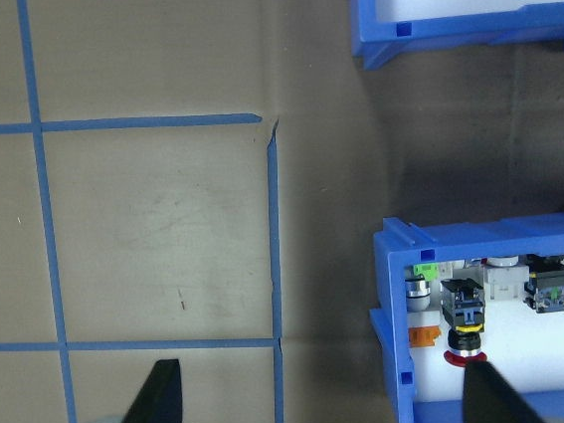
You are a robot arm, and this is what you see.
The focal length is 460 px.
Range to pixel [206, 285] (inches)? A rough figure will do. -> ~19 inches
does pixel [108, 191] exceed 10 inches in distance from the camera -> Yes
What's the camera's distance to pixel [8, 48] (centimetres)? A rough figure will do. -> ~46 centimetres
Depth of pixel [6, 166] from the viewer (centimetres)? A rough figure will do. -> ~48 centimetres
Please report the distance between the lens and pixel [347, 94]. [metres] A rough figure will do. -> ~0.46 metres
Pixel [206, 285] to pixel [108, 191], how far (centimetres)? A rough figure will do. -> ~14 centimetres
